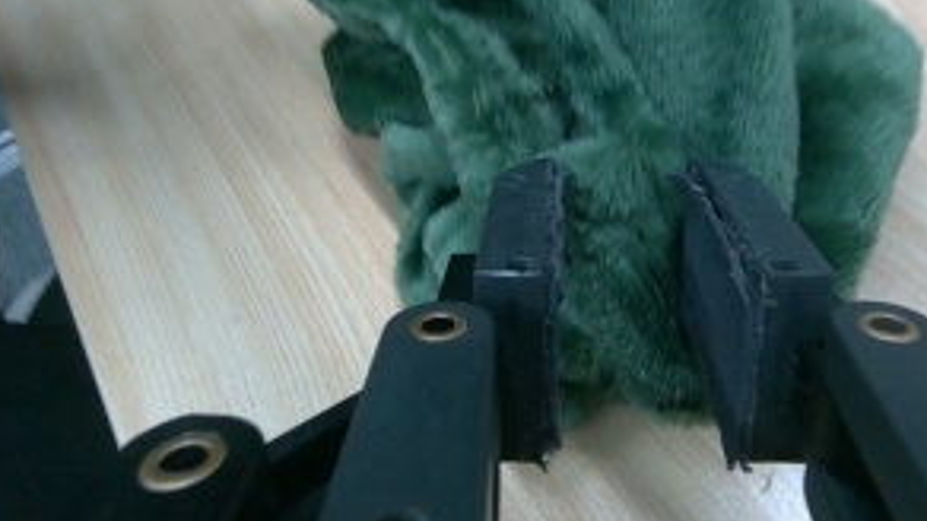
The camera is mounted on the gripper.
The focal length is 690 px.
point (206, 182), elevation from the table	0.000 metres
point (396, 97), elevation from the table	0.029 metres
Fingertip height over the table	0.055 metres
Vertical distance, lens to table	0.152 metres
